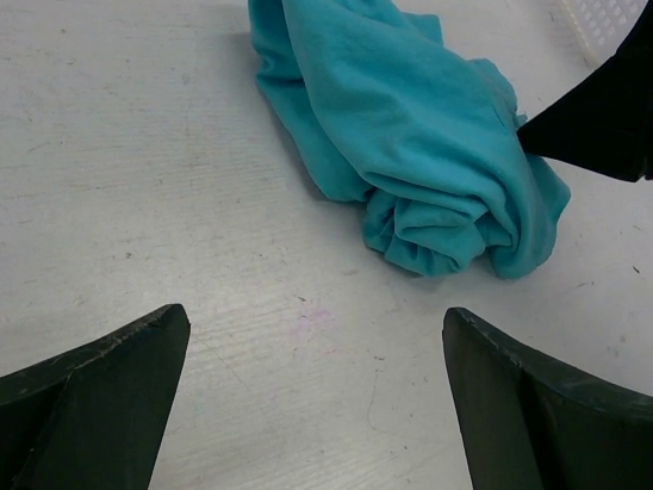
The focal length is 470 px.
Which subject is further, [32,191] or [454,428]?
[454,428]

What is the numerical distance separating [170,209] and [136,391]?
15.8 cm

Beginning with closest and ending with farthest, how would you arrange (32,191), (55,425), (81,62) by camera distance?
(55,425) → (32,191) → (81,62)

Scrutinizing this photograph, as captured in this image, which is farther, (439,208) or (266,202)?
(266,202)

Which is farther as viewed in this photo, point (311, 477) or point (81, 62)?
point (81, 62)

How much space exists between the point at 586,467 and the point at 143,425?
3.89 inches

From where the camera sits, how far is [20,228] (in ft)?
0.728

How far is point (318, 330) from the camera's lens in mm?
262

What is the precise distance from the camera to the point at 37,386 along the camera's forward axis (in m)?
0.082

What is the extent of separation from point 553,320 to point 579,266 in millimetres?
61

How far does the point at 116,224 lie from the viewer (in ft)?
0.788

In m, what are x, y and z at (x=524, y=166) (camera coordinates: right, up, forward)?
(0.114, 0.045, 0.268)

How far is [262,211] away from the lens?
27.6cm

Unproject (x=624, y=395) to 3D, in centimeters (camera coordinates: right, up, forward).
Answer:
(5.1, -2.6, 7.8)

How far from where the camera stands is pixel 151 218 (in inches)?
9.79

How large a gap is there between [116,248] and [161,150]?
0.208 ft

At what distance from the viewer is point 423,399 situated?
0.892ft

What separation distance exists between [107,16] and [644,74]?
29.6 centimetres

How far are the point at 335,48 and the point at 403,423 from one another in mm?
211

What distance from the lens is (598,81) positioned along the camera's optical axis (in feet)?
0.808

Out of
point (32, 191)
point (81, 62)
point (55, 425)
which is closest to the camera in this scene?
point (55, 425)

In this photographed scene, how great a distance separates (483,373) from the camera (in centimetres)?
10.9

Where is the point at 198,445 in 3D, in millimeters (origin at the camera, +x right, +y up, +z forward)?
(-61, -95, 217)
